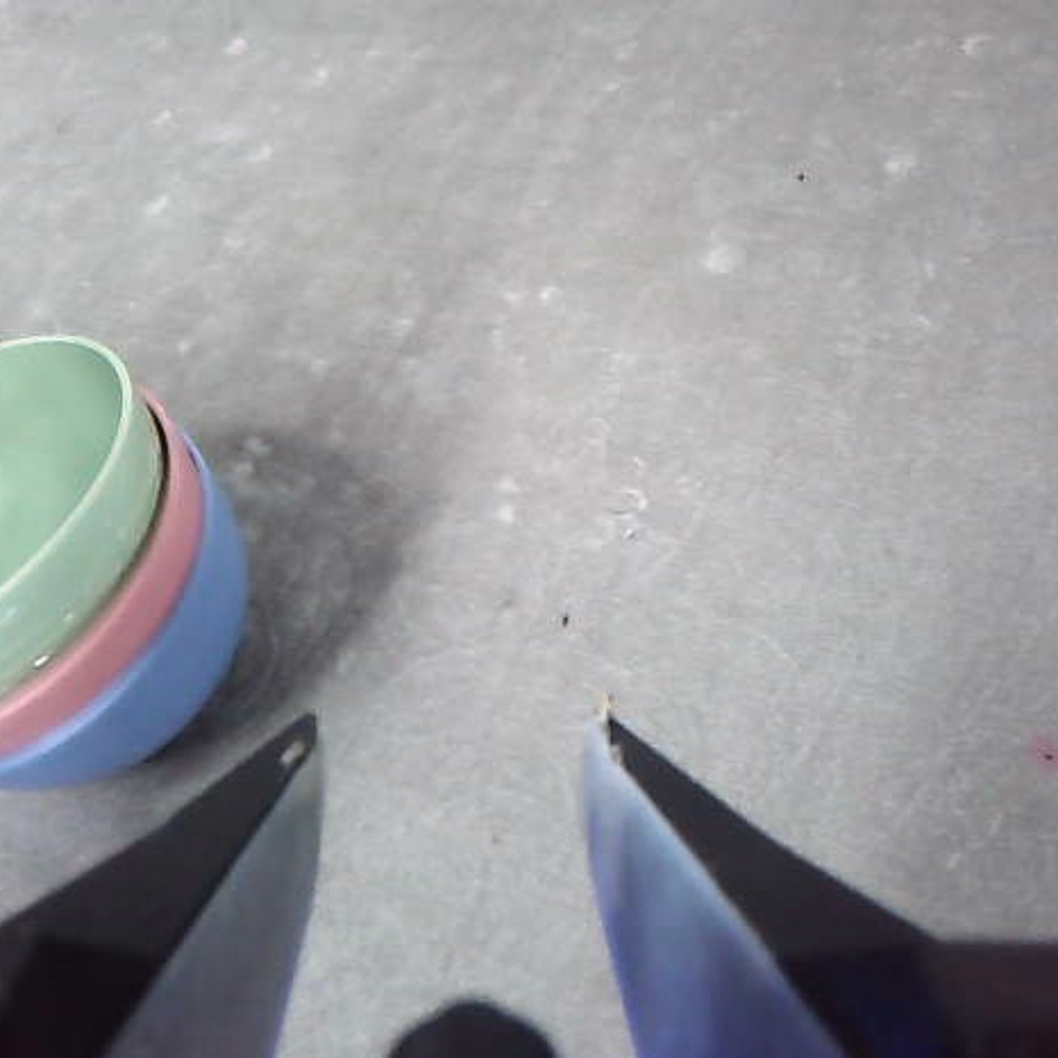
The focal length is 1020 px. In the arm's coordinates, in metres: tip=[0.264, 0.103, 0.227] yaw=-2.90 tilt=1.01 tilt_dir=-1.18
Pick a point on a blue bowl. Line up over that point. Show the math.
Blue bowl: at (162, 691)
Where the gripper would land: (611, 1047)
Gap right in the picture ≈ -0.123 m
Gap up in the picture ≈ 0.088 m
Picture right, in the arm's axes = (cos(yaw), sin(yaw)) = (cos(-2.90), sin(-2.90)) = (-0.971, -0.239)
Picture up, in the arm's axes = (-sin(yaw), cos(yaw)) = (0.239, -0.971)
Move = gap right · picture right + gap up · picture up = -0.123 · (-0.971, -0.239) + 0.088 · (0.239, -0.971) = (0.140, -0.056) m
Goal = tip + move = (0.264, 0.103) + (0.140, -0.056) = (0.404, 0.047) m
Distance to move = √(0.140² + (-0.056)²) = 0.151 m
Lined up before moving (within 0.02 m)? 0.151 ≥ 0.02, so no
